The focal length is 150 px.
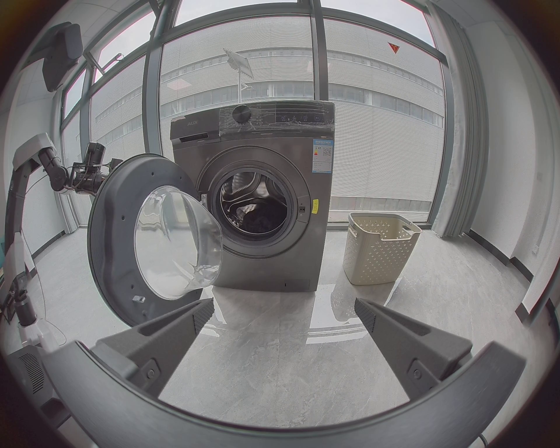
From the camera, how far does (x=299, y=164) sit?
0.48 metres

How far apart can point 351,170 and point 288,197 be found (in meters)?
0.95

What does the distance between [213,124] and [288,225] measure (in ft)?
1.49

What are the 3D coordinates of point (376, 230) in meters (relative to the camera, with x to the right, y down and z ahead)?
(0.613, 0.044, 0.870)

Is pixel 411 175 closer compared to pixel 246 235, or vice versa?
pixel 246 235

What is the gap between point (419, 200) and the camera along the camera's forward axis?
50.61 inches

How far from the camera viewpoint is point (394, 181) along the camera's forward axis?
1216 mm

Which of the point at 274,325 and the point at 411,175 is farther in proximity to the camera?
the point at 411,175

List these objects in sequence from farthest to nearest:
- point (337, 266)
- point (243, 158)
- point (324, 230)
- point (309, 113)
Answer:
point (337, 266), point (324, 230), point (243, 158), point (309, 113)

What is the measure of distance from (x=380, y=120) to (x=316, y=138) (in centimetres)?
108.0

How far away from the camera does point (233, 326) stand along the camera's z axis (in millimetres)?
583

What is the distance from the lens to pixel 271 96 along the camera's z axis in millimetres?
981

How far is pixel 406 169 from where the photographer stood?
1.15 metres

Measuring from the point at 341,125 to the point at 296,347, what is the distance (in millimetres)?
1436

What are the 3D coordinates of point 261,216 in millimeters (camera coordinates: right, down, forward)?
(-78, -29, 638)

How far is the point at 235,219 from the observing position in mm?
629

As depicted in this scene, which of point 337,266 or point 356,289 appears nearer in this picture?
point 356,289

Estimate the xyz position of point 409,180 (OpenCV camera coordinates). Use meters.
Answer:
(1.288, -0.424, 1.202)

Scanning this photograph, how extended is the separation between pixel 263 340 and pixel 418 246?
1.45m

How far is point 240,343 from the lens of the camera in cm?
51.2

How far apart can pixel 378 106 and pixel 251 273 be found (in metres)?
1.55

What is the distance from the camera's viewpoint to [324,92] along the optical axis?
83.5cm

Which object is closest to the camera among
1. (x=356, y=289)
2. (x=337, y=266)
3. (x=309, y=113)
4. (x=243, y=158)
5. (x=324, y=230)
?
(x=309, y=113)
